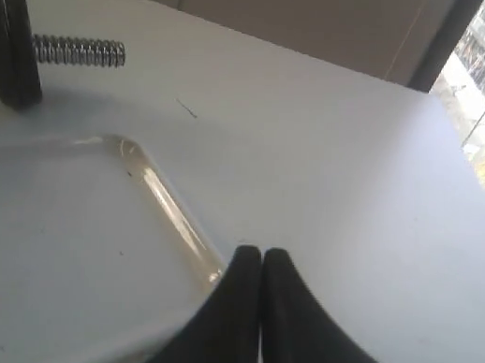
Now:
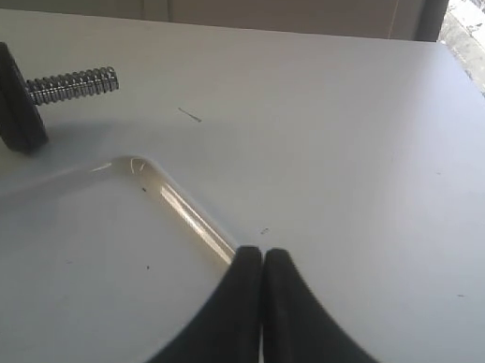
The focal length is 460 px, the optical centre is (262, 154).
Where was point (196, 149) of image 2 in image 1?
[188, 144]
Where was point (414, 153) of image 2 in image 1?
[396, 196]
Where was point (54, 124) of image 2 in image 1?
[50, 86]
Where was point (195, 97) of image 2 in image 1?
[195, 92]
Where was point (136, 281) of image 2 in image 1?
[106, 264]
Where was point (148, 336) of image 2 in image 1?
[110, 323]
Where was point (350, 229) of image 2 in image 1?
[325, 257]
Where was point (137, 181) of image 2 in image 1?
[123, 163]
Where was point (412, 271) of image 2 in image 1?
[377, 311]
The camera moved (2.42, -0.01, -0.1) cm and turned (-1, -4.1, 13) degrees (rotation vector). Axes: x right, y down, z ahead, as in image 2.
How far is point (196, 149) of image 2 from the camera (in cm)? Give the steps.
Match in image 1: (188, 144)
Lens distortion: small
Corrected for the turn = (188, 144) rotated by (1, 4.1, -13) degrees = (220, 149)
Disparity in x = 220 - 196 = 24 px
Pixels from centre = 220 - 262 = -42 px
Depth = (focal length × move right - pixels from centre × move ahead) / disparity = (460 × 2.42 - (-42) × (-0.1)) / 24 = (1113.2 - 4.2) / 24 = 1109 / 24 = 46.2 cm
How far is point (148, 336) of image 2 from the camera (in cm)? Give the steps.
Match in image 1: (110, 323)
Lens distortion: small
Corrected for the turn = (110, 323) rotated by (1, 4.1, -13) degrees = (186, 337)
Disparity in x = 186 - 148 = 38 px
Pixels from centre = 186 - 262 = -76 px
Depth = (focal length × move right - pixels from centre × move ahead) / disparity = (460 × 2.42 - (-76) × (-0.1)) / 38 = (1113.2 - 7.6) / 38 = 1105.6 / 38 = 29.1 cm
